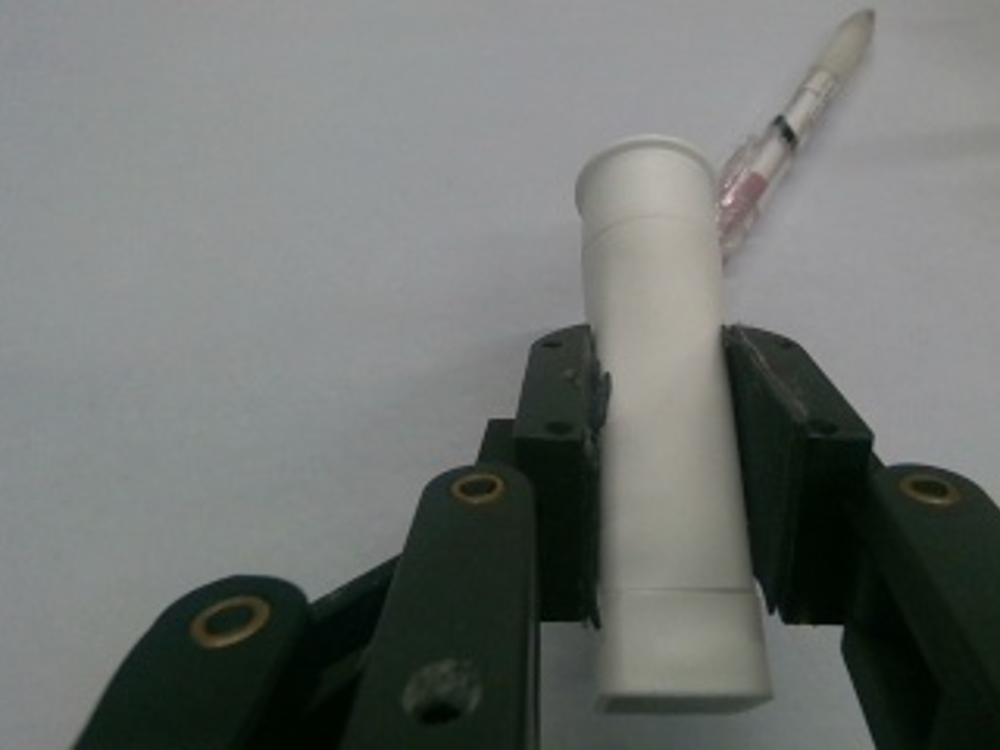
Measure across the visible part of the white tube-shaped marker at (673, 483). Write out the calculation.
True span ≈ 7.7 cm
Edge pixels: (656, 137), (685, 699)
Span in pixels = √((685 − 656)² + (699 − 137)²) = 563 px
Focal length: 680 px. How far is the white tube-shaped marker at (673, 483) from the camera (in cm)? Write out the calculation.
Depth = focal length × true span / span in pixels = 680 × 7.7 / 563 = 9.3 cm
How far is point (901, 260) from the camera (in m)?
0.171
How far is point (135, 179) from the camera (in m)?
0.169
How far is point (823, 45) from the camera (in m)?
0.229
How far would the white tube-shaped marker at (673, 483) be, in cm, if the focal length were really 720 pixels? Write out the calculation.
Depth = focal length × true span / span in pixels = 720 × 7.7 / 563 = 9.8 cm
